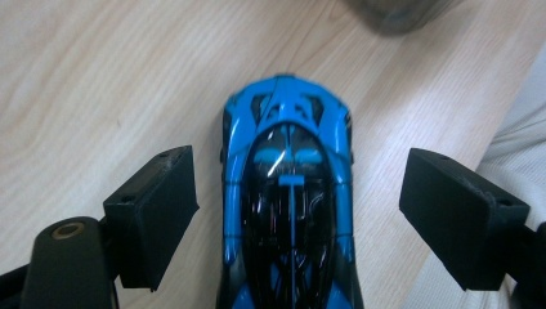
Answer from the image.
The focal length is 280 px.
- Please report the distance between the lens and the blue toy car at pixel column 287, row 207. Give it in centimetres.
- 12.9 cm
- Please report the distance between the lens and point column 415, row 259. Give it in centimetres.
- 15.4 cm
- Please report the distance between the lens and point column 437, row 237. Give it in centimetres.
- 8.3 cm
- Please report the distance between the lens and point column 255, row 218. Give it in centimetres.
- 12.9 cm
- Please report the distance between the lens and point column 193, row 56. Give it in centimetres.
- 17.3 cm
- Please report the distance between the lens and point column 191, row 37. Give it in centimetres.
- 17.6 cm
